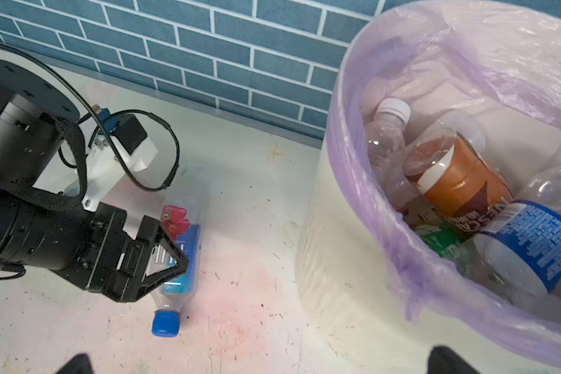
Prompt: Suppose the blue cap at pixel (165, 323) is centered in the frame; which way should the camera turn to center the brown bottle at pixel (459, 177) instead, right or left? Format: JSON
Response: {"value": "right"}

Prompt: Suppose the image is rotated 180 degrees. Which of the blue cap at pixel (165, 323) or the brown bottle at pixel (459, 177) would end up nearer the bottom edge? Format: JSON
Response: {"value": "the brown bottle"}

Prompt: If the gripper visits the brown bottle at pixel (459, 177) and then comes home, is the outward part of the trip rightward as seen from the wrist camera? Format: JSON
Response: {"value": "yes"}

Prompt: If you read the image row by row starting at the top edge, which of the brown bottle at pixel (459, 177) or the blue cap at pixel (165, 323) comes up first? Format: JSON
Response: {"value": "the brown bottle"}

